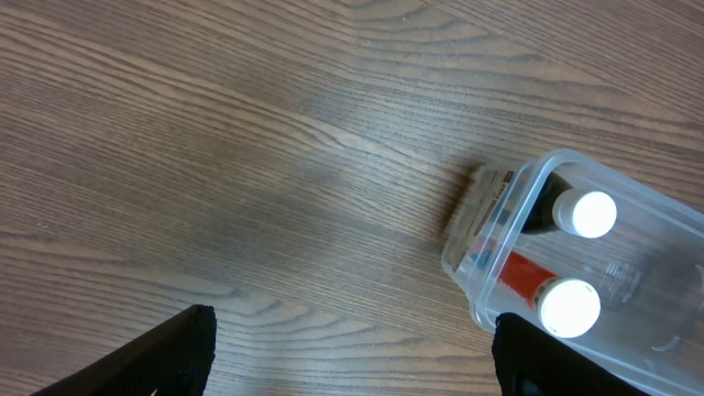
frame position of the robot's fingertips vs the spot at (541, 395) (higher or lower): higher
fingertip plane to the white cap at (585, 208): 0.122 meters
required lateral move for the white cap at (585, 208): right
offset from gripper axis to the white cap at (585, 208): 0.143 meters to the right, 0.029 meters down
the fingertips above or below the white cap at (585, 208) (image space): below
